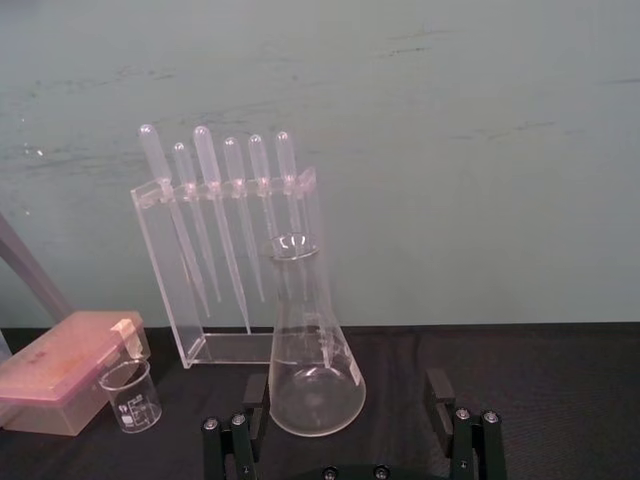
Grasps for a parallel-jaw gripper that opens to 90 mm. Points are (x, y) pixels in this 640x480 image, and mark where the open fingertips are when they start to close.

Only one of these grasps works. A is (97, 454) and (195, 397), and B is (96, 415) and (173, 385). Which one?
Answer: B

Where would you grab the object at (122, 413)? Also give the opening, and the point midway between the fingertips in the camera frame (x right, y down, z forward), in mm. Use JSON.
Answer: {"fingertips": [[99, 417], [169, 382]], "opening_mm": 61, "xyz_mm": [-167, 136, 348]}

